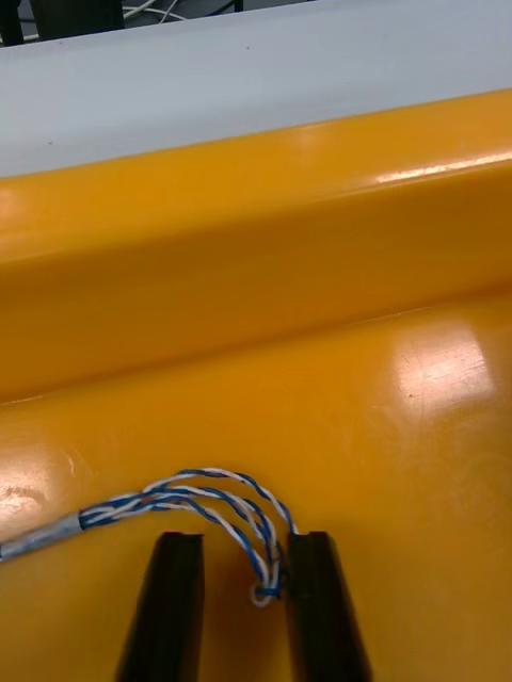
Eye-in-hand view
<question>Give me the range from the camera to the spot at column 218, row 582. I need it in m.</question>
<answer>0.107 m</answer>
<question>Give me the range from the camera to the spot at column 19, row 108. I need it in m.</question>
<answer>0.157 m</answer>
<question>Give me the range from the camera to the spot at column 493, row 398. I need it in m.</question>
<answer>0.127 m</answer>
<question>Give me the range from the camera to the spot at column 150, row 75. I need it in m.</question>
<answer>0.164 m</answer>
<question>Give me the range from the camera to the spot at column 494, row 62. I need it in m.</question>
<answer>0.174 m</answer>
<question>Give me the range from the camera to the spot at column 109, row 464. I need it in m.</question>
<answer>0.118 m</answer>
